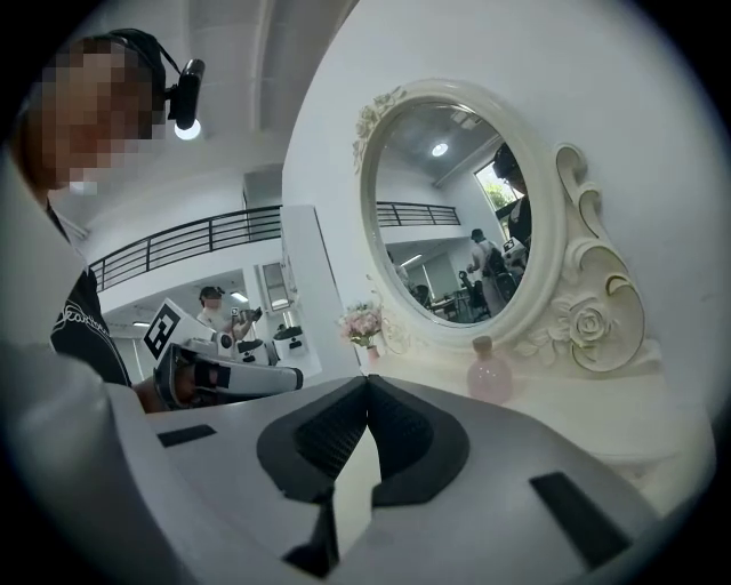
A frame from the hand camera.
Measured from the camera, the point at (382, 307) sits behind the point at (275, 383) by 484 mm.
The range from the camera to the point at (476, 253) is 311 mm.
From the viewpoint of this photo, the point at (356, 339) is 632 mm away.
